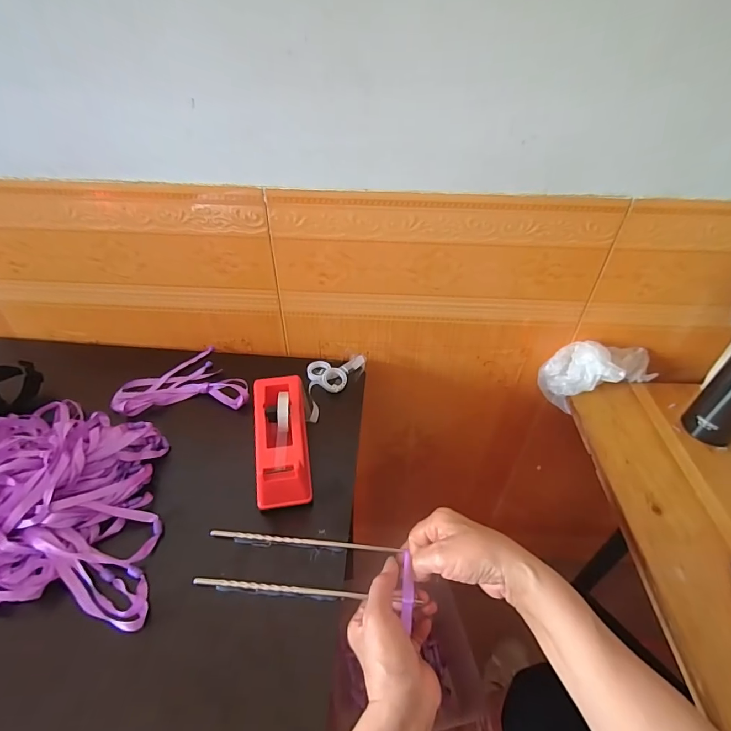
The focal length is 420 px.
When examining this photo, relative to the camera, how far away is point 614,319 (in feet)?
2.063

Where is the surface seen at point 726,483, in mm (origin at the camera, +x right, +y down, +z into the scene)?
(466, 152, 537)

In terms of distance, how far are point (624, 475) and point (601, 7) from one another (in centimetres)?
52.7

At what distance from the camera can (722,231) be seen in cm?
52.9

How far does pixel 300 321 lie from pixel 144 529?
35.0cm

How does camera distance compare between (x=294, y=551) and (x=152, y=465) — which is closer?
(x=294, y=551)

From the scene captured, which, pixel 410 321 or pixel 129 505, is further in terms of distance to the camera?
pixel 410 321

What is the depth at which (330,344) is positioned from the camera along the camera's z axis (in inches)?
27.15

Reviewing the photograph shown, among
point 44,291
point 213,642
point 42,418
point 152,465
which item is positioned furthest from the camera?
point 44,291

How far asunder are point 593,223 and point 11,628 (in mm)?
775

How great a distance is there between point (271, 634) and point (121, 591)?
153 millimetres

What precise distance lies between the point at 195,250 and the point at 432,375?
1.367 feet

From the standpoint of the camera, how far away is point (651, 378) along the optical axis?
0.660 m

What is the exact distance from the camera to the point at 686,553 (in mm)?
465

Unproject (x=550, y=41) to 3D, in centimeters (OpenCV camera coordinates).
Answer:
(20.2, -35.4, 45.6)

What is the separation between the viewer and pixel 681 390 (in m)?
0.663

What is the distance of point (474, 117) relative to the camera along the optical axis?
0.506 metres

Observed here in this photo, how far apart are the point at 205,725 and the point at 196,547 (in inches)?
5.93

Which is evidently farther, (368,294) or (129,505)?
(368,294)

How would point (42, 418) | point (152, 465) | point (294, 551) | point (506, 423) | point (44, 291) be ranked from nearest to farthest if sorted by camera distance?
1. point (294, 551)
2. point (152, 465)
3. point (42, 418)
4. point (44, 291)
5. point (506, 423)

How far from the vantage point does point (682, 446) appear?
1.887ft

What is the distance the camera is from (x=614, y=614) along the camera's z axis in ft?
3.028

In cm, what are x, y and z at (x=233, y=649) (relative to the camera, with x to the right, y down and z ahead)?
(-11.9, 25.6, 37.7)
